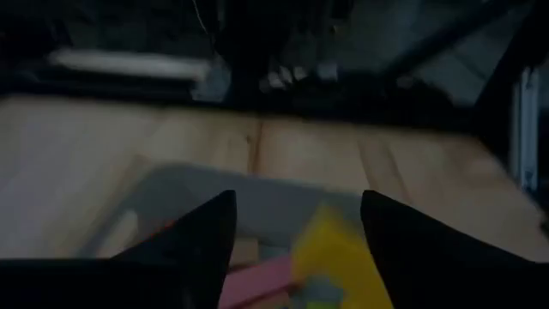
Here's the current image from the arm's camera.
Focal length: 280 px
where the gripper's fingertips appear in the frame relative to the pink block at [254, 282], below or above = above
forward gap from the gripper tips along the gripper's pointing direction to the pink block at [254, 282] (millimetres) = 61
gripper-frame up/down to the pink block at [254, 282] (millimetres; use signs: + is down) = +99
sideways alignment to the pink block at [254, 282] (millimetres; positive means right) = -27
